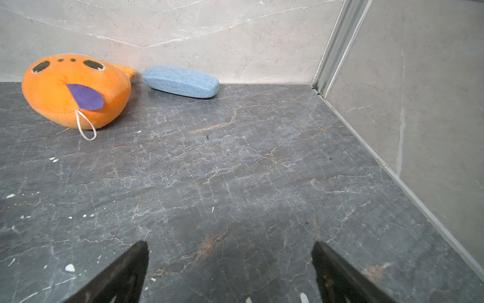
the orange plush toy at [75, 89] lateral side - Left.
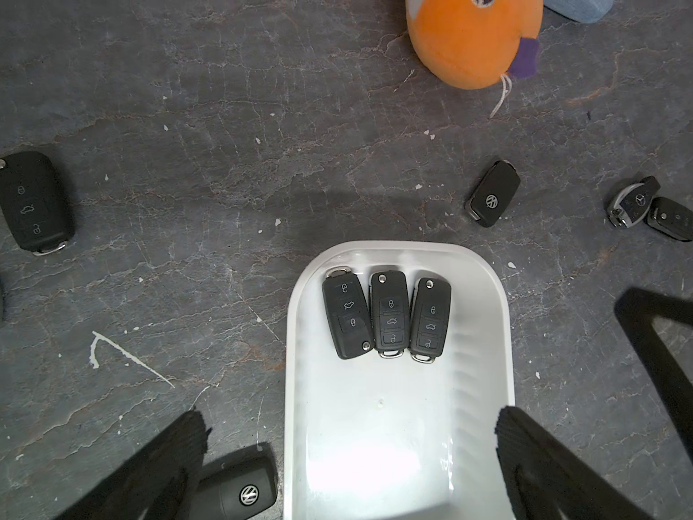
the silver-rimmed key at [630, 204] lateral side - Right.
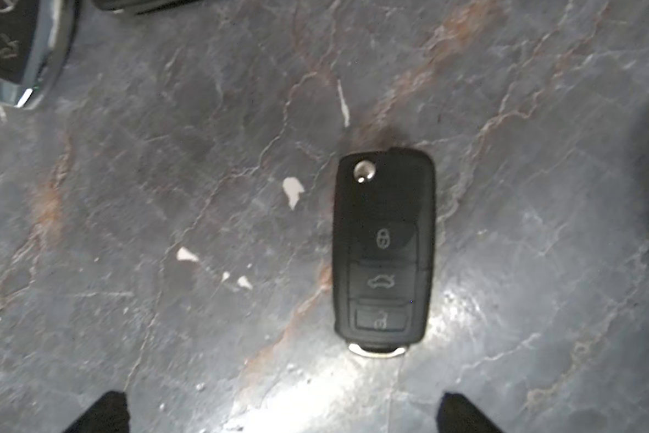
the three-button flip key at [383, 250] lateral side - Right.
